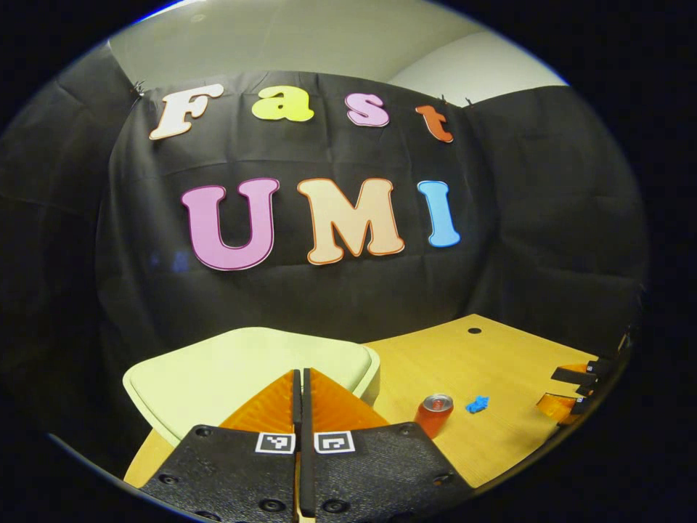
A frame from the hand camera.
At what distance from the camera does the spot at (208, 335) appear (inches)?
22.2 in.
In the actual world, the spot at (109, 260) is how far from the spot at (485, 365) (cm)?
118.4 cm.
